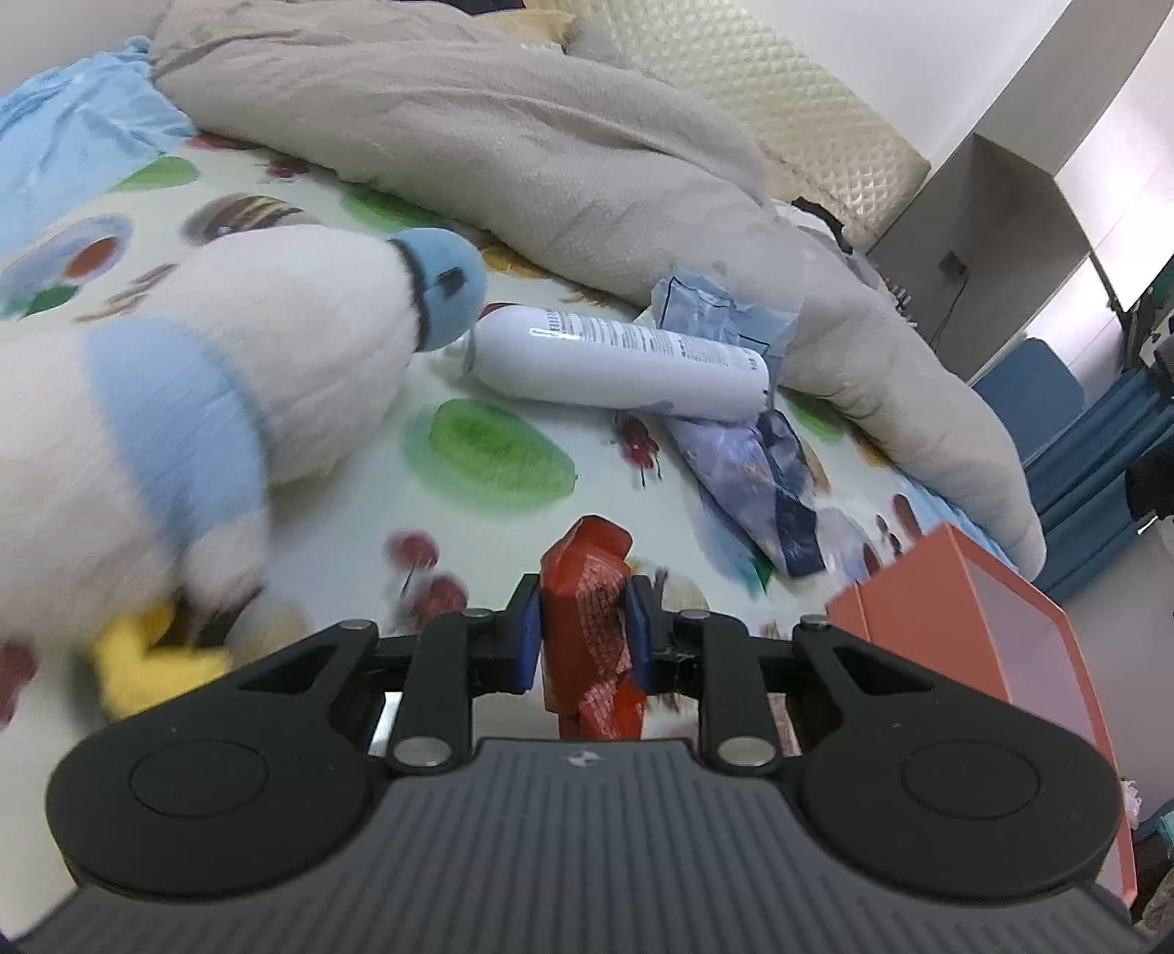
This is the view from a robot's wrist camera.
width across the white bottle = 0.056 metres
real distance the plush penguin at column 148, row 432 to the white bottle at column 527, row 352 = 0.225 metres
